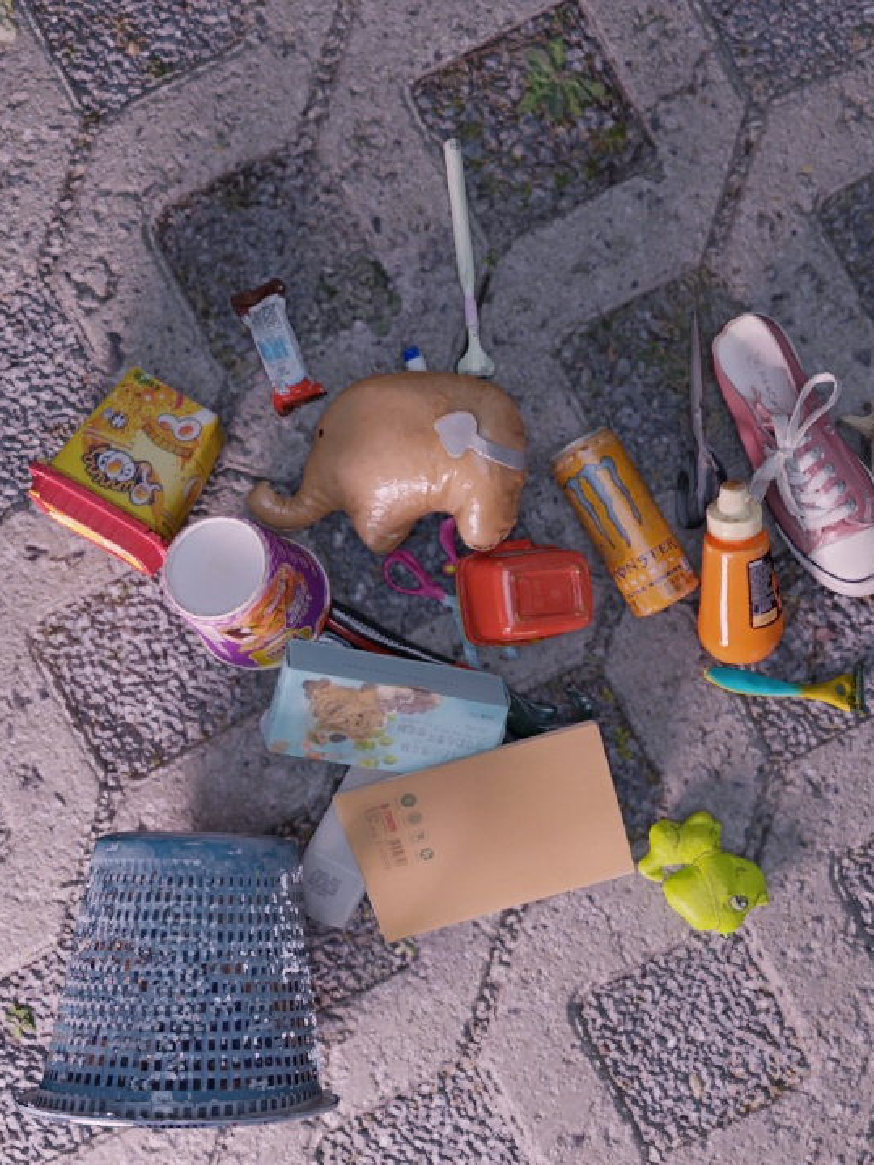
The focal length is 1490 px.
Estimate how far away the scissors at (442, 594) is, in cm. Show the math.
Edges: (448, 517), (478, 669)
Physical size across the line of sight ≈ 12.2 cm
Size in the image = √((478 − 448)² + (669 − 517)²) = 155 px
Depth = focal length × physical size ÷ size in the image = 1490 × 12.2 ÷ 155 = 117.3 cm
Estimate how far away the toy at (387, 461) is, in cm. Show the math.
Edges: (247, 494), (525, 484)
Physical size across the line of sight ≈ 21.2 cm
Size in the image = √((525 − 247)² + (494 − 484)²) = 278 px
Depth = focal length × physical size ÷ size in the image = 1490 × 21.2 ÷ 278 = 113.6 cm
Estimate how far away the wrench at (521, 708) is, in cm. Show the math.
Edges: (326, 617), (595, 717)
Physical size across the line of sight ≈ 22.5 cm
Size in the image = √((595 − 326)² + (717 − 617)²) = 287 px
Depth = focal length × physical size ÷ size in the image = 1490 × 22.5 ÷ 287 = 116.8 cm
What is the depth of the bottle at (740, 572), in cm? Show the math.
Edges: (741, 482), (740, 665)
Physical size across the line of sight ≈ 13.9 cm
Size in the image = √((741 − 740)² + (665 − 482)²) = 183 px
Depth = focal length × physical size ÷ size in the image = 1490 × 13.9 ÷ 183 = 113.2 cm
